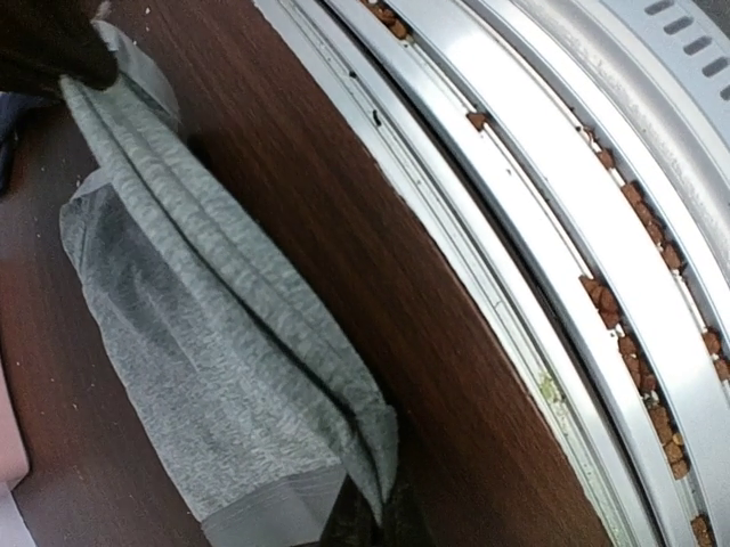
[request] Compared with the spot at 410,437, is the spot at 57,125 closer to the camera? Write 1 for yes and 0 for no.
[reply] 0
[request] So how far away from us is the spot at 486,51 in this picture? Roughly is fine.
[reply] About 12 centimetres.
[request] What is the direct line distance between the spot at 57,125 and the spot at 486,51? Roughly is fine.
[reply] About 37 centimetres.
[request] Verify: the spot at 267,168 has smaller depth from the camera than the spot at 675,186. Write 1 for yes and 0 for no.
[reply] 0
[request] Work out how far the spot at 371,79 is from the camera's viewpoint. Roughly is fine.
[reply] About 14 centimetres.
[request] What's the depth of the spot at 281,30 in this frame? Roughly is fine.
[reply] About 16 centimetres.
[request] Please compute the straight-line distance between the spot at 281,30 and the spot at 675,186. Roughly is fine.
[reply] About 19 centimetres.
